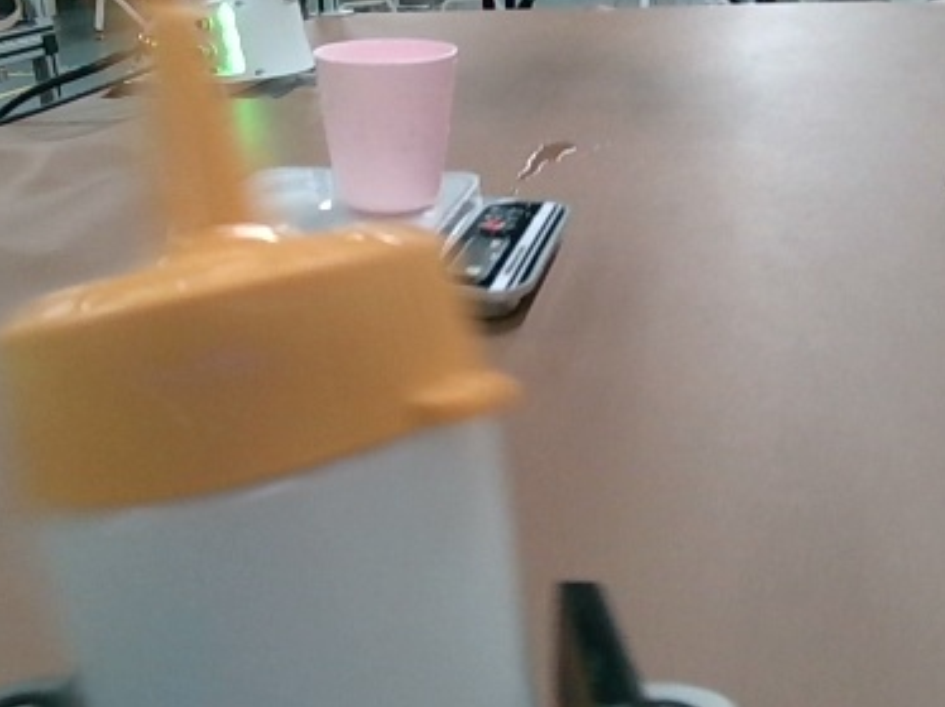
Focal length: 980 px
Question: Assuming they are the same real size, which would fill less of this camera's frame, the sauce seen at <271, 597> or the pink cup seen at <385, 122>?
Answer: the pink cup

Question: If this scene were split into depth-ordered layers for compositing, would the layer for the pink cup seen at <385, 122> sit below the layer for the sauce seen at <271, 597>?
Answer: yes

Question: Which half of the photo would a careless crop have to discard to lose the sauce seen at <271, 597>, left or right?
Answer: left

